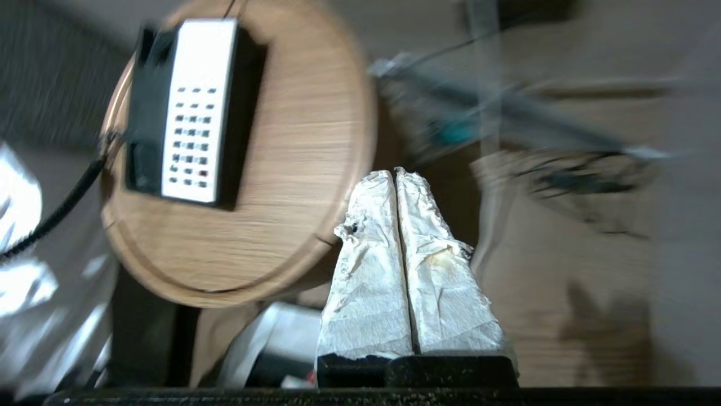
Compute the norm of the vector from pixel column 377, row 143 to pixel column 56, row 254.
Options: 73.3 cm | 138.1 cm
Answer: 73.3 cm
Quick one: depth of pixel column 578, row 221?
Options: 12.7 cm | 82.9 cm | 44.4 cm | 23.8 cm
Answer: 82.9 cm
How far into the scene is pixel column 301, row 248, counting from the camera?
Options: 36.3 cm | 62.9 cm | 189.4 cm | 109.2 cm
Answer: 36.3 cm
